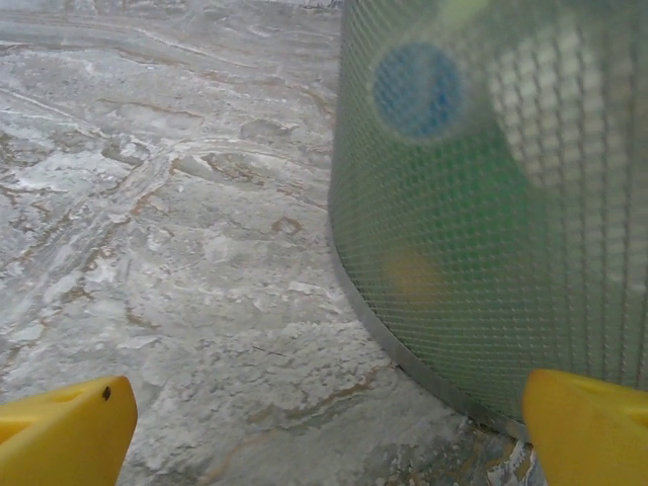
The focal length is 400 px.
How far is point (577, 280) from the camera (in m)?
0.082
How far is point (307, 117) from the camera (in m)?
0.260
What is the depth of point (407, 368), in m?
0.161
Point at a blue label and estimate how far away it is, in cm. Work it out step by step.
Pixel: (417, 93)
Opposite edges: (411, 42), (421, 137)
Apparent span = sqrt((421 - 411)**2 + (137 - 42)**2) = 96 px
Real span ~ 2.1 cm
Depth = focal length * real span / apparent span = 400 * 2.1 / 96 = 8.8 cm
